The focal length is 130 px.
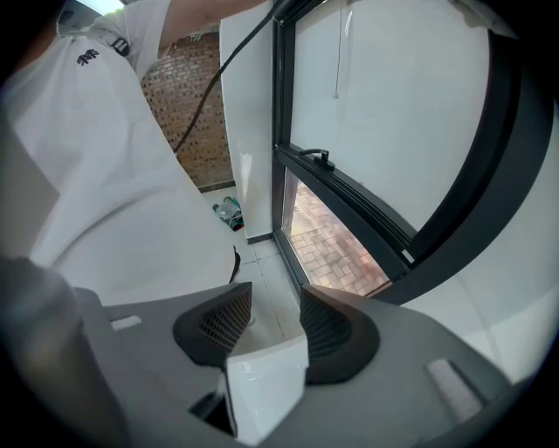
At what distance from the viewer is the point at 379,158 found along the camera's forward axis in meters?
0.260

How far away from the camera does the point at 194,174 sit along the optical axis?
5.390 feet

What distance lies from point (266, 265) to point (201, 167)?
5.163 ft

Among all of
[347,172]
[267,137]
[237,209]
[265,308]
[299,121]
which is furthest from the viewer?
[237,209]

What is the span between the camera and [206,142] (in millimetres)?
1429

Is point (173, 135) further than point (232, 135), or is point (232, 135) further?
point (173, 135)

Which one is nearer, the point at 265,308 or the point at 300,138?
the point at 300,138

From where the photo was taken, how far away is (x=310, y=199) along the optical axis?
1.886 metres

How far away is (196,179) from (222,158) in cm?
48.6

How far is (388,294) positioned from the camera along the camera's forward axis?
24.9cm

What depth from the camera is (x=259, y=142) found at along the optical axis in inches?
26.58

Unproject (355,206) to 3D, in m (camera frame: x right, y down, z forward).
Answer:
(0.200, -0.035, 0.308)

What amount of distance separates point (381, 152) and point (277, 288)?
1.023 m

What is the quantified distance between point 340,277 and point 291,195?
85.4 cm

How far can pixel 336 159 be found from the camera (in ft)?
1.302

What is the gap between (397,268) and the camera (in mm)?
224

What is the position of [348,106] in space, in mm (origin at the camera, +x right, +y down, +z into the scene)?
(200, -325, 278)
